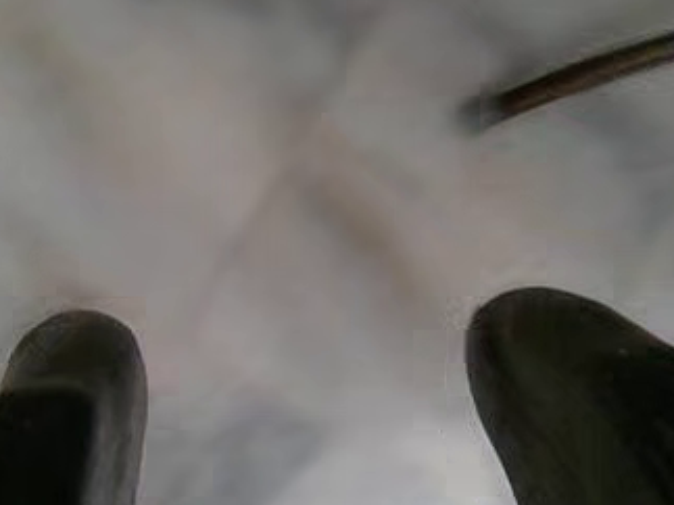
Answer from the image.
Prompt: which one is more distant the spot at pixel column 193, row 19 or the spot at pixel column 203, row 218
Response: I'd go with the spot at pixel column 193, row 19.

Prompt: How far is the spot at pixel column 203, row 218 from the spot at pixel column 345, row 326? Measure in centimeters.
Response: I get 14.6 cm.

Prompt: The spot at pixel column 199, row 53 and the spot at pixel column 435, row 489: which of them is farther from the lens?
Response: The spot at pixel column 199, row 53 is deeper.

Prompt: Looking at this photo, what's the depth of the spot at pixel column 345, row 326? Measure in centimeters.
Response: About 66.8 cm from the camera.

Prompt: Report the depth value at the spot at pixel column 374, row 376. Measure in centimeters.
Response: Somewhere near 66.1 cm.

Prompt: What's the camera's distance to the spot at pixel column 506, row 270? Measure in centimeters.
Response: 71.4 cm from the camera.

Prompt: distance the spot at pixel column 193, row 19 and the spot at pixel column 374, row 376
Measure in centimeters.
Response: Around 38.2 cm.

Prompt: What's the length of the vector from the spot at pixel column 199, row 53 to the spot at pixel column 435, row 489? Measure in centimeters.
Response: Somewhere around 43.7 cm.

